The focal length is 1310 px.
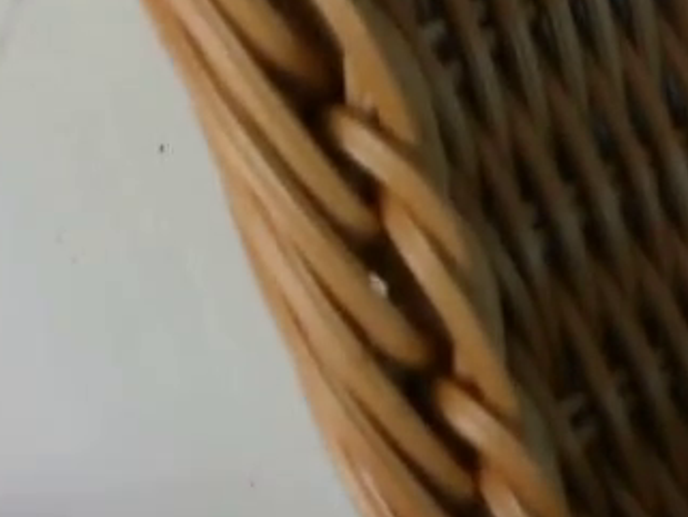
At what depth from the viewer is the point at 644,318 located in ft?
0.572

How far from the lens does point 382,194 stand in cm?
11.1

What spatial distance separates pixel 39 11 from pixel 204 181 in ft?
0.096

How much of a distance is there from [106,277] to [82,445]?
0.071ft

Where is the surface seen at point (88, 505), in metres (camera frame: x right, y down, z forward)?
(-0.033, 0.032, 0.168)

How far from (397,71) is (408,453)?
32mm

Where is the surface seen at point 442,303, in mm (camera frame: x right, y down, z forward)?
(8, 4, 111)

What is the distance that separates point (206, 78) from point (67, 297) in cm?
6.4

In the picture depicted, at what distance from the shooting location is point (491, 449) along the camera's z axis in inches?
4.38

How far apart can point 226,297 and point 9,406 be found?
0.100 ft

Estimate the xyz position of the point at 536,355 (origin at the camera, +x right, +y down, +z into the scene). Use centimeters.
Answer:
(2.5, 1.2, 16.9)

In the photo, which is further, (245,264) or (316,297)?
(245,264)

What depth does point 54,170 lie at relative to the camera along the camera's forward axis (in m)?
0.169

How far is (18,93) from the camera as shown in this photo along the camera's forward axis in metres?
0.168

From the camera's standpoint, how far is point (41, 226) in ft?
0.552

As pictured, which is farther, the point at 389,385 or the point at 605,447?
the point at 605,447

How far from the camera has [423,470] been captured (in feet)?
0.364

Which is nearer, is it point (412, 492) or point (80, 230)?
point (412, 492)

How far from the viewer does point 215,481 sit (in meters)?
0.172

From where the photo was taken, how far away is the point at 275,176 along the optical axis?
110 millimetres

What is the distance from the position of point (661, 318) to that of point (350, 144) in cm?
7.8
